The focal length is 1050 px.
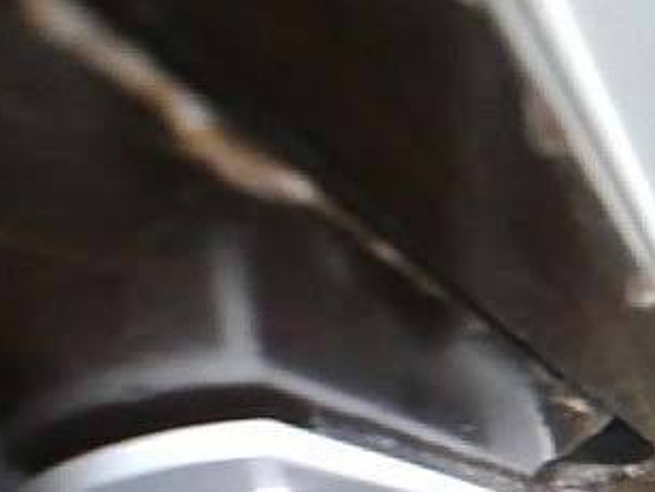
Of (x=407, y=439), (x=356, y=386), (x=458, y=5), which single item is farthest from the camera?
(x=407, y=439)

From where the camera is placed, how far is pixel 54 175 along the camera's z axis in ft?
0.18

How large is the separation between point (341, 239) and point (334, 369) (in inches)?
1.03

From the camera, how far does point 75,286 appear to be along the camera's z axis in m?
0.07

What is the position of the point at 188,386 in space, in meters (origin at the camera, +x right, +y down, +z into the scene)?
(-0.012, 0.012, 0.089)

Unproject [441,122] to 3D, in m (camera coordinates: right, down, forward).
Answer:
(0.007, -0.007, 0.063)

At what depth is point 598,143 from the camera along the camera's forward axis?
75mm

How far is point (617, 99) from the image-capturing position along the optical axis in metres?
0.07

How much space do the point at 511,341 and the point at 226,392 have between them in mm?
29

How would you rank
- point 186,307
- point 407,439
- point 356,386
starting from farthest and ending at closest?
point 407,439
point 356,386
point 186,307

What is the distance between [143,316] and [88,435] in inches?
0.97

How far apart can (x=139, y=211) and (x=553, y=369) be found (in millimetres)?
67

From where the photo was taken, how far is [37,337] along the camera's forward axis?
0.07 m

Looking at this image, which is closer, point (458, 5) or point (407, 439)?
point (458, 5)

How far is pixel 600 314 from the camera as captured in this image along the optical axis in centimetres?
10.3

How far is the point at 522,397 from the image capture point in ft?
0.40

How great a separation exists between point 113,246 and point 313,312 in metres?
0.02

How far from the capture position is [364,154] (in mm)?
63

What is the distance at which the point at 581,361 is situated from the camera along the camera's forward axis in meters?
0.12

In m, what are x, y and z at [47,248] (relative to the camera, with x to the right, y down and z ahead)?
(-0.017, 0.000, 0.062)

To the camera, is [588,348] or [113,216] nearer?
[113,216]
